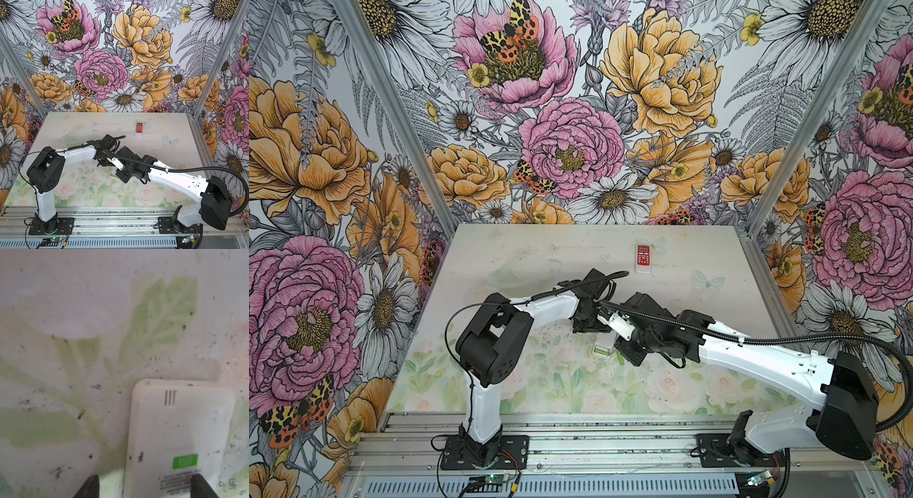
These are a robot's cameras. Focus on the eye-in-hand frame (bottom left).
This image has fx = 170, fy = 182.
Measured sideways from the fingers, the position of the white remote control seen at column 178, row 430 is 1.7 cm right.
The gripper's remaining advance to be level with the white remote control seen at column 178, row 430 is 0.7 cm.
In the camera picture, the jaws need to travel toward the white remote control seen at column 178, row 430 by going up.
